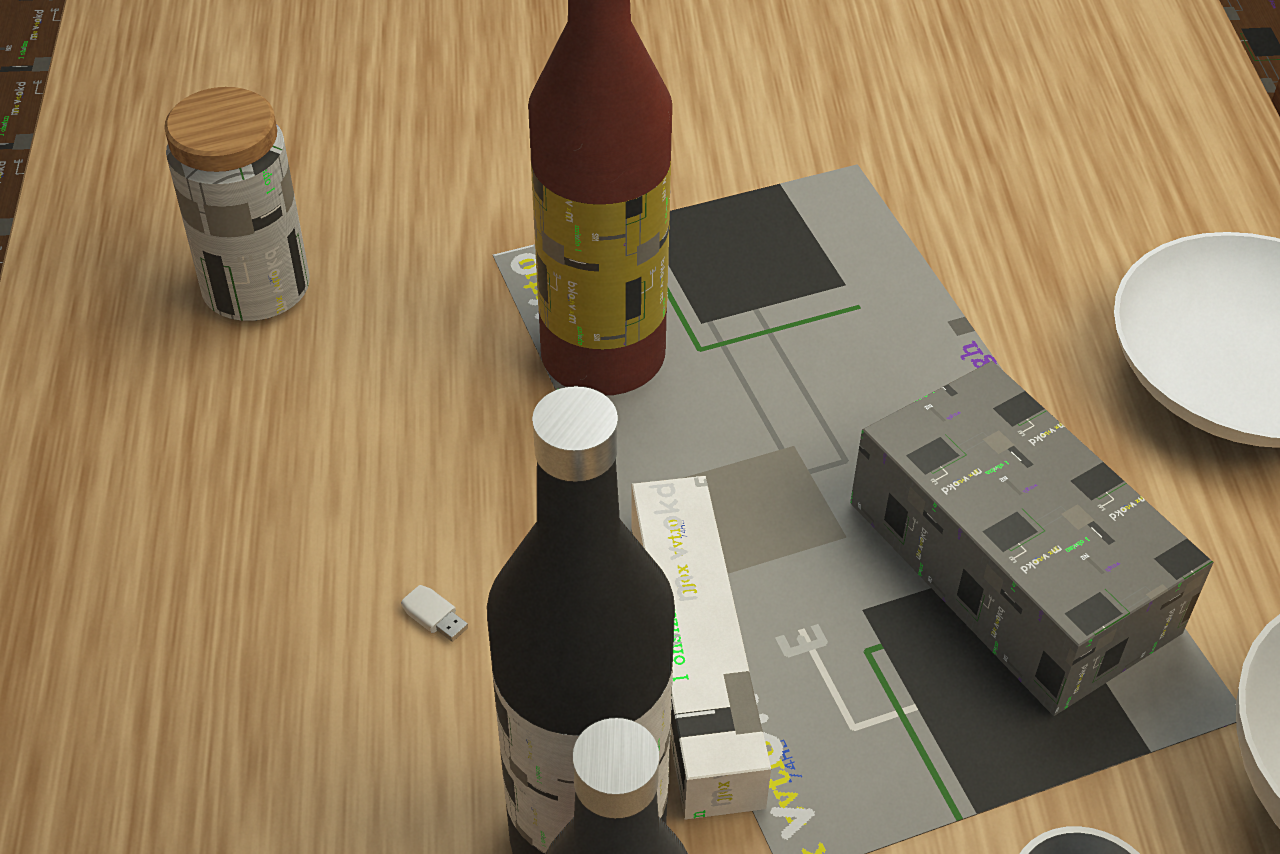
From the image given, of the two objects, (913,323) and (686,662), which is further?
(913,323)

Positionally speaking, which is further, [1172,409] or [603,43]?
[1172,409]

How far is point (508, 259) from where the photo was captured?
1094 mm

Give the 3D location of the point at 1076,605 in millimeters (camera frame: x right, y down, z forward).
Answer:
(214, 88, 841)

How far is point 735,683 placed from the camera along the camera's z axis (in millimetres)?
839

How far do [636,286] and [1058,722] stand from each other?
32.5cm

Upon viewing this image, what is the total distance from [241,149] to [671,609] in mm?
425

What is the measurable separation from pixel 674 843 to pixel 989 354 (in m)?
0.482

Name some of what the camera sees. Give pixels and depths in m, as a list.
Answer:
- jar (237, 202): 0.980 m

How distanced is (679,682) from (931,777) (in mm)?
135

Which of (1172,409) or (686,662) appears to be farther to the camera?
(1172,409)

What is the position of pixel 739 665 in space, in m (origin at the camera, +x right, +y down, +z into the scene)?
(0.049, 0.118, 0.846)

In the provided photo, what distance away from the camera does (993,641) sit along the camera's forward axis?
0.893 m

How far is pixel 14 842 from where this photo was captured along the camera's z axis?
0.825m

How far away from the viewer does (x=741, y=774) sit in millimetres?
808

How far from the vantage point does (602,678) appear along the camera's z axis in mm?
667

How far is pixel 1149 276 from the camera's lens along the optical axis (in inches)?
41.16

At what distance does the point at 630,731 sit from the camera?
0.602m
